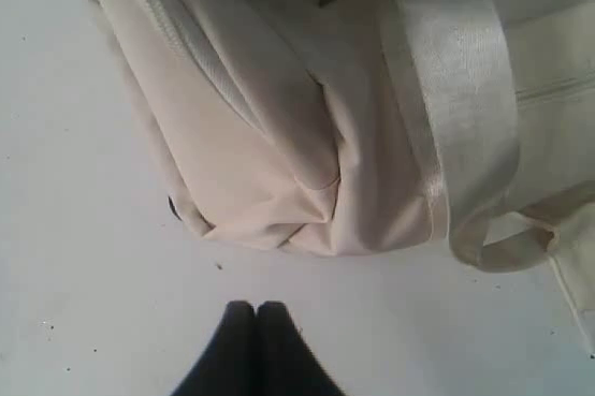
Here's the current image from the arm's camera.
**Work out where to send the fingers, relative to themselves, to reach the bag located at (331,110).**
right by 3.1 centimeters, up by 3.1 centimeters, forward by 11.1 centimeters

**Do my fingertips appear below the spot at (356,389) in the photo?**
no

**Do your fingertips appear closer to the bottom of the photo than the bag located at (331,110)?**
yes

